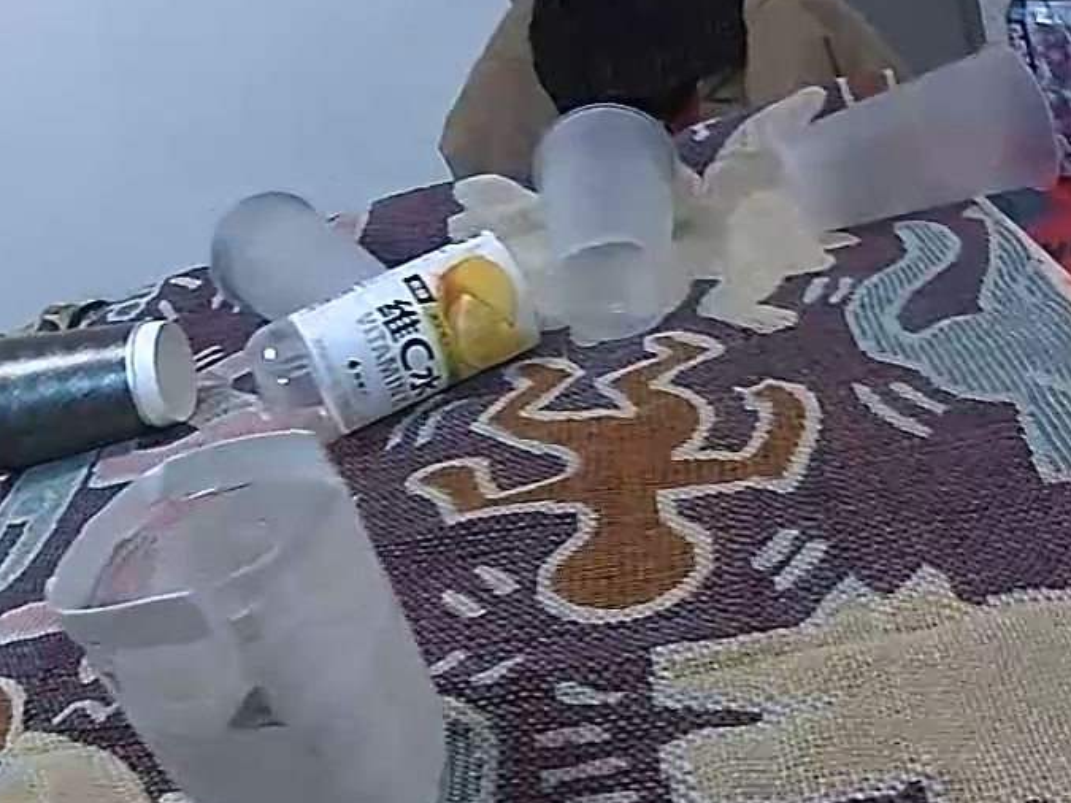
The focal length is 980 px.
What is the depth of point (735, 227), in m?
0.505
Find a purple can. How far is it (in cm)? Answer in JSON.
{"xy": [1057, 26], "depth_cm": 39.2}
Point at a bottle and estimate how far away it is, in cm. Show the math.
Position in the image: (440, 319)
Opposite edges: (260, 401), (522, 283)
Apparent span = √((522 − 260)² + (401 − 283)²) = 287 px
Physical span ≈ 13.2 cm
Distance = focal length × physical span ÷ apparent span = 980 × 13.2 ÷ 287 = 45.1 cm
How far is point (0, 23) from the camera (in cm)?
171.4
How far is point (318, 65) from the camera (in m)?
1.730
